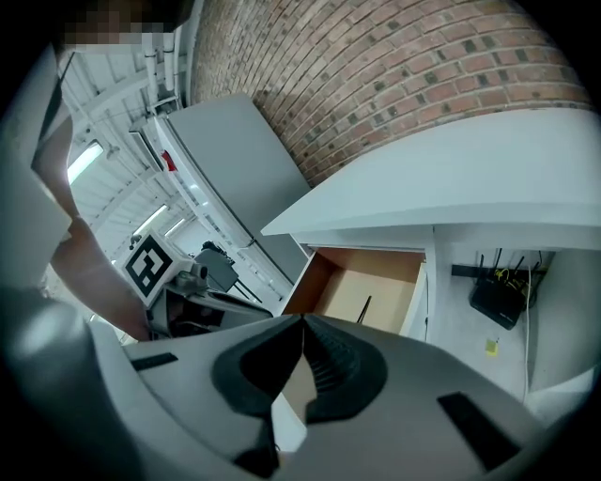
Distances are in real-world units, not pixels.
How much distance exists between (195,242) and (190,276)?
21.427 ft

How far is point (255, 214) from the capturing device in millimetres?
710

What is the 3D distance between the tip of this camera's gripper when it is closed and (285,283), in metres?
0.736

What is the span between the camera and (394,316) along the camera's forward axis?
0.246 m

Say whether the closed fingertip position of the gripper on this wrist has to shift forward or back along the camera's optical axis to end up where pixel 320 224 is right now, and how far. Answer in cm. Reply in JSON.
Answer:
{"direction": "forward", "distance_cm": 5.9}

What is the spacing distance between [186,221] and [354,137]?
6.699m

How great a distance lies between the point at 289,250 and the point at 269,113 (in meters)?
0.908

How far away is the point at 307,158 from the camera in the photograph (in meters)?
0.834

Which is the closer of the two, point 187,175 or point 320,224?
point 320,224

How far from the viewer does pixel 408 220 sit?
0.085m

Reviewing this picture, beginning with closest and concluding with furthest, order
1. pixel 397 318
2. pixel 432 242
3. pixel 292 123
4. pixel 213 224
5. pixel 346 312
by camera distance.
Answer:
pixel 432 242, pixel 397 318, pixel 346 312, pixel 292 123, pixel 213 224

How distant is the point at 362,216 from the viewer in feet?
0.377

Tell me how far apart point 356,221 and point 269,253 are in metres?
0.674

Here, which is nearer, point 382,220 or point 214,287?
point 382,220

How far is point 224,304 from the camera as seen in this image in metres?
0.147

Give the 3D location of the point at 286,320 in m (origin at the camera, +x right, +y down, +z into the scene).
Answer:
(-0.011, 0.057, 0.095)

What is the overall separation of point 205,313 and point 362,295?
0.335 m

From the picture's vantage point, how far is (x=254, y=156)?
698 millimetres

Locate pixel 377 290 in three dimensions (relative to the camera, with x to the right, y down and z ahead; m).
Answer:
(0.183, 0.117, 0.310)

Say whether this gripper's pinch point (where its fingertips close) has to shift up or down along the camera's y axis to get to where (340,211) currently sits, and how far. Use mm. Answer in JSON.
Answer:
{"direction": "up", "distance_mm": 88}

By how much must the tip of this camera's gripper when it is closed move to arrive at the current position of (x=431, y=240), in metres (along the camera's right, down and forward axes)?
(0.157, -0.056, 0.026)

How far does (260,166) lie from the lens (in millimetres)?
720

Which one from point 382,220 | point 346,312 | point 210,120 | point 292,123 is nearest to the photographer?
point 382,220

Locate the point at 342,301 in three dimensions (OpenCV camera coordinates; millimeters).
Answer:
(110, 161, 367)

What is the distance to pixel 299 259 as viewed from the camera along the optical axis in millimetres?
862

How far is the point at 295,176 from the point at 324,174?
18.4 centimetres
